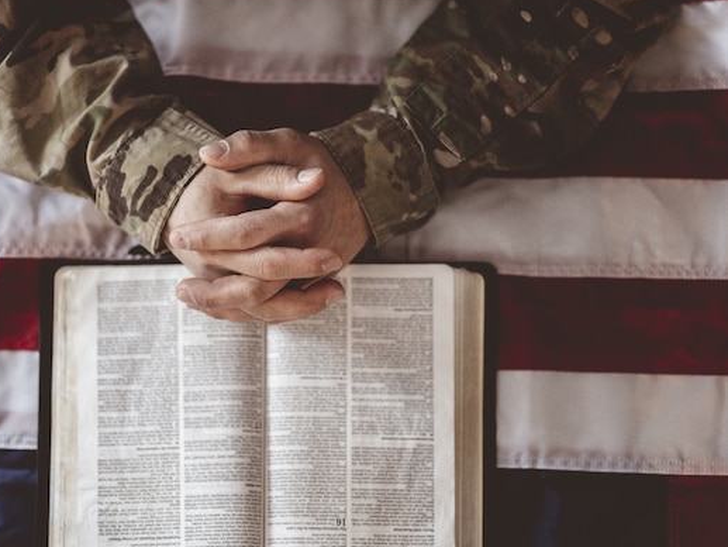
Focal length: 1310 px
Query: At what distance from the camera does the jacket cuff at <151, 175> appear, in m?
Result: 1.029 metres
